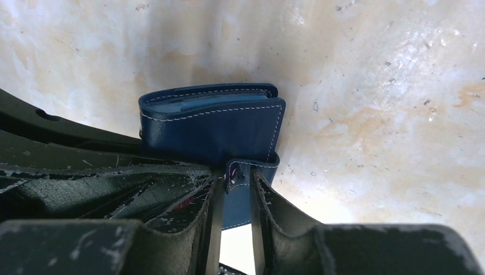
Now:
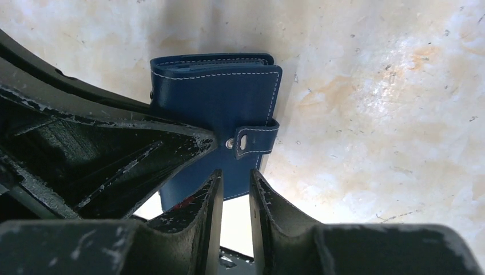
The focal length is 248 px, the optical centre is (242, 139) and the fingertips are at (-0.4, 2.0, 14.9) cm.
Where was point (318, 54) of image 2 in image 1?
[345, 81]
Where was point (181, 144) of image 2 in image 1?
[174, 182]
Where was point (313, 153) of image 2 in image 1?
[328, 185]
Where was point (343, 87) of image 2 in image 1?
[370, 120]
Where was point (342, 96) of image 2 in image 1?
[369, 130]
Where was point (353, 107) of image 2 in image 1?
[380, 142]
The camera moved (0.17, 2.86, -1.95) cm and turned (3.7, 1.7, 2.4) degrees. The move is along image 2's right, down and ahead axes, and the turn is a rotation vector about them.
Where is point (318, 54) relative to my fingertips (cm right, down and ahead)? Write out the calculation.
Same point in image 1: (345, 81)
Lens distortion: small
Corrected for the turn = (345, 81) rotated by (-3.7, -1.7, -2.4) degrees = (333, 94)
Shift in y = 94 - 54 = 40 px
Pixels from centre = 94 - 139 = -45 px
Depth = (focal length * move down - pixels from centre * move ahead) / shift = (248 * 2.86 - (-45) * (-1.95)) / 40 = (709.28 - 87.75) / 40 = 621.53 / 40 = 15.5 cm
Right of the camera = (x - centre x) * depth / focal length = (318 - 242) * 15.5 / 248 = 4.8 cm
Down from the camera = (y - centre y) * depth / focal length = (54 - 139) * 15.5 / 248 = -5.3 cm
From the fingertips = (right, down, depth) - fingertips = (4.8, -5.3, 15.5) - (-0.4, 2.0, 14.9) = (5.2, -7.3, 0.6) cm
Between the fingers? no
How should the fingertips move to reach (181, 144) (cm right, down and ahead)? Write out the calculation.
Same point in image 1: (174, 182)
Lens distortion: small
Corrected for the turn = (174, 182) rotated by (-3.7, -1.7, -2.4) degrees = (167, 202)
Shift in y = 202 - 144 = 58 px
Pixels from centre = 202 - 139 = 63 px
Depth = (focal length * move down - pixels from centre * move ahead) / shift = (248 * 2.86 - 63 * (-1.95)) / 58 = (709.28 - (-122.85)) / 58 = 832.13 / 58 = 14.3 cm
Right of the camera = (x - centre x) * depth / focal length = (181 - 242) * 14.3 / 248 = -3.5 cm
Down from the camera = (y - centre y) * depth / focal length = (144 - 139) * 14.3 / 248 = 0.3 cm
From the fingertips = (right, down, depth) - fingertips = (-3.5, 0.3, 14.3) - (-0.4, 2.0, 14.9) = (-3.1, -1.7, -0.6) cm
Between the fingers? maybe
